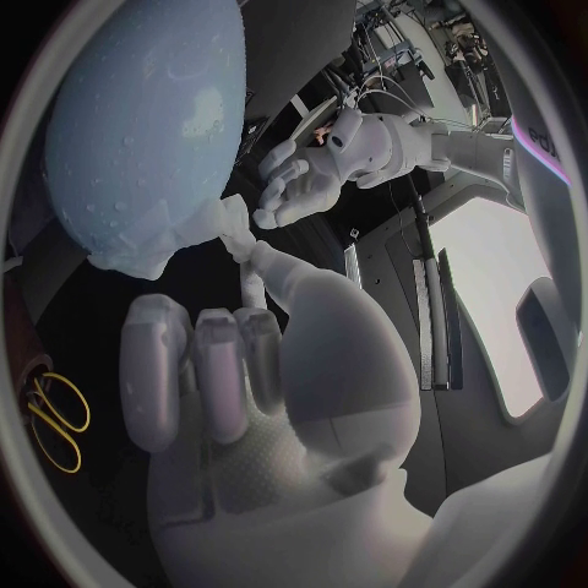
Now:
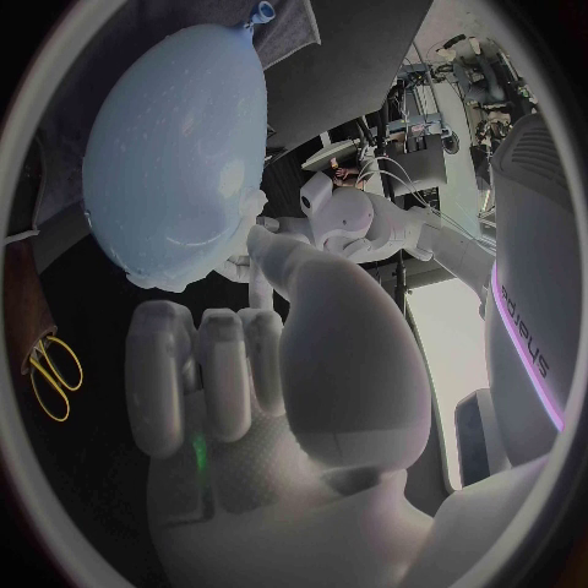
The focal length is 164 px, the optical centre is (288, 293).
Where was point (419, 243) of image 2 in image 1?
[433, 154]
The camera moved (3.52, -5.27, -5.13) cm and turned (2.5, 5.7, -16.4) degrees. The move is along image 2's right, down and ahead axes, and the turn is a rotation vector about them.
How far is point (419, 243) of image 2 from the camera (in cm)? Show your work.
Same point in image 1: (433, 154)
Lens distortion: too large to triangulate
Depth ≈ 34.5 cm
